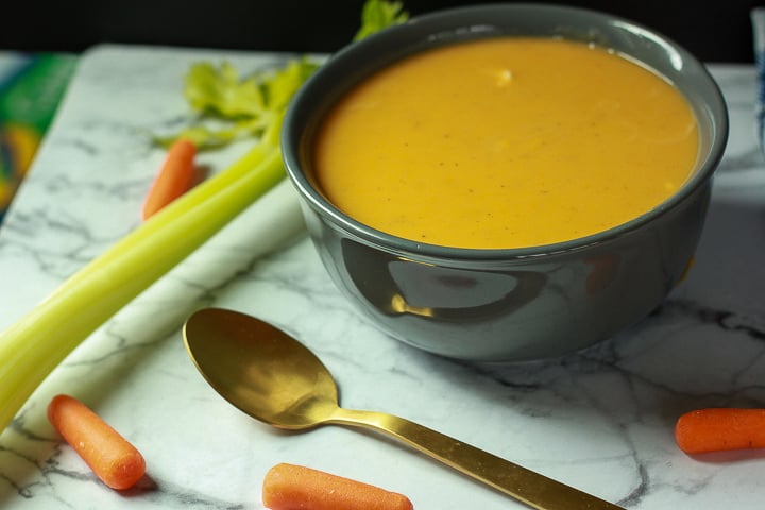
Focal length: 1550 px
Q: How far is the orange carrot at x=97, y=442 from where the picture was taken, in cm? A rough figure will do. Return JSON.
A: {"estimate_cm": 48}
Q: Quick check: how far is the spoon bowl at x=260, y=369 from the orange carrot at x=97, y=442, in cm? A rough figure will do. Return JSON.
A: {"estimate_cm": 6}
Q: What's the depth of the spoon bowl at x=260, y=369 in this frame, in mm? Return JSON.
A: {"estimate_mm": 501}
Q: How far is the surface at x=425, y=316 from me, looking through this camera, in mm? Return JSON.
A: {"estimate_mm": 476}
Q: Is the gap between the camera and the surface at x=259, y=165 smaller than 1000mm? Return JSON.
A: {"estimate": true}
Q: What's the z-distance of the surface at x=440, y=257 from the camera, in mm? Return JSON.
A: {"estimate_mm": 452}
